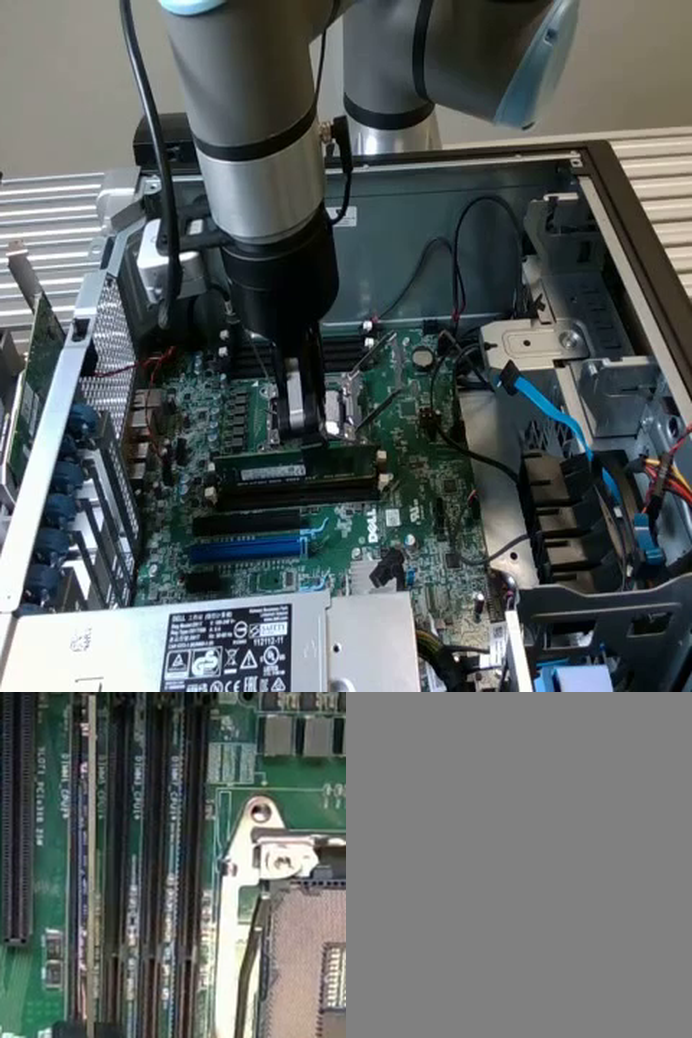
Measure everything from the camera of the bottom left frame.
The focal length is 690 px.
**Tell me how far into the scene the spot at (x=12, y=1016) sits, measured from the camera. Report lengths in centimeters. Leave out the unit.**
20.2

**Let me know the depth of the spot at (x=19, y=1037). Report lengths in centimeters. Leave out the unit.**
20.4

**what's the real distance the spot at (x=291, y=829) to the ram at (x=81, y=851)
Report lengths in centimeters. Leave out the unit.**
5.9

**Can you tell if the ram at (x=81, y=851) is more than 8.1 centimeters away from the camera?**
Yep.

